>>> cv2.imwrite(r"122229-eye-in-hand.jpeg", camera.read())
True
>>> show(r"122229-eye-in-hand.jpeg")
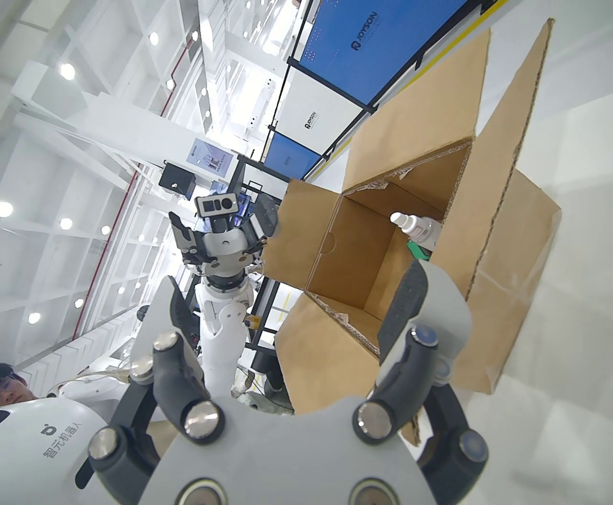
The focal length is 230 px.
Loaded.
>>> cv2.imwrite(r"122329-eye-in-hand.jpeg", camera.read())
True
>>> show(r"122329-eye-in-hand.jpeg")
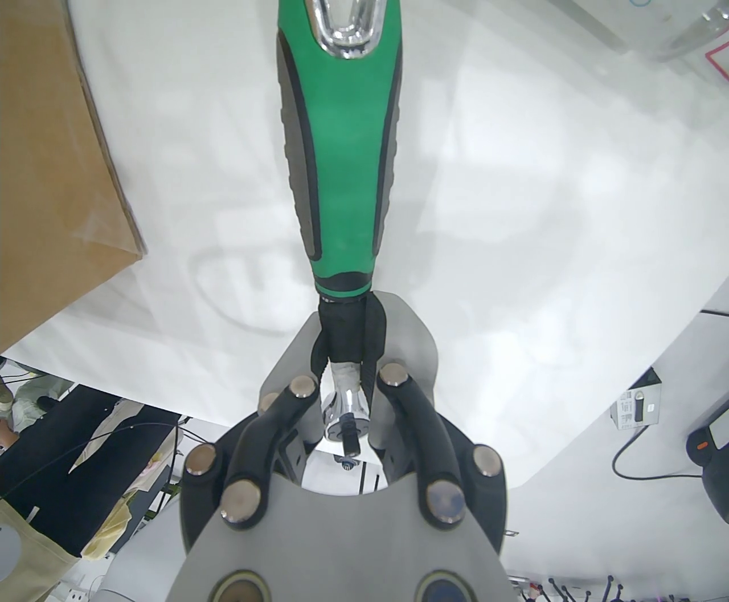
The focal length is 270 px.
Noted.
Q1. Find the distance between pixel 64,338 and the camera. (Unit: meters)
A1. It's roughly 0.28 metres from the lens.

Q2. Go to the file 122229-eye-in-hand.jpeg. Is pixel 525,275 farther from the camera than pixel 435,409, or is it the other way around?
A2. Probably pixel 525,275.

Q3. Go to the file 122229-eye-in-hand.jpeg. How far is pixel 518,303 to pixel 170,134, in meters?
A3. Straight line: 4.15 metres.

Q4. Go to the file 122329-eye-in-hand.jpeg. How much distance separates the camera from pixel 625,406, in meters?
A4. Pixel 625,406 sits about 0.79 metres away.

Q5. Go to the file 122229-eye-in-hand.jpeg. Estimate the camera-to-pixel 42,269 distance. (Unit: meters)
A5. Looks like 3.91 metres.

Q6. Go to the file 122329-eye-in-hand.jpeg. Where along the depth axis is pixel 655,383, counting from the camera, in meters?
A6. Maybe 0.74 metres.

